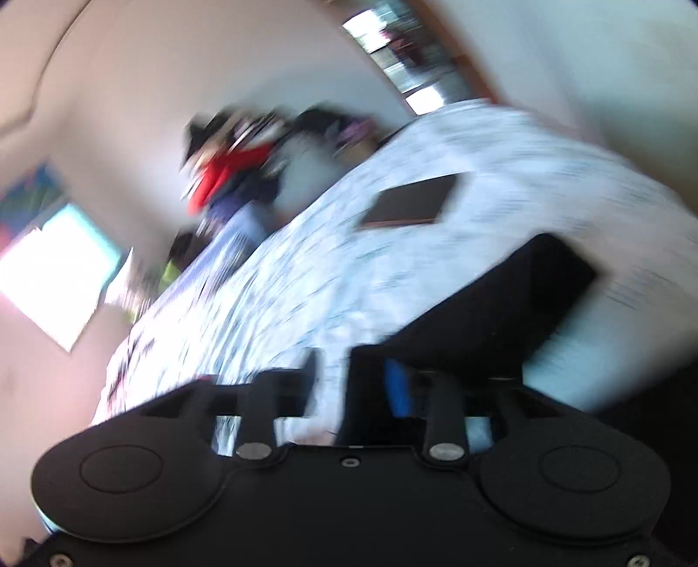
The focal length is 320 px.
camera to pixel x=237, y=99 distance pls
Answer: 2.084 m
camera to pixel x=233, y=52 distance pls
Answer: 1.838 m
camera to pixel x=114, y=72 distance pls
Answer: 1.767 m
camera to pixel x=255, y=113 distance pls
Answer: 2.146 m
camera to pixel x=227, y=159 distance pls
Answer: 1.830 m
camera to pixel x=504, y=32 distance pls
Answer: 0.661 m
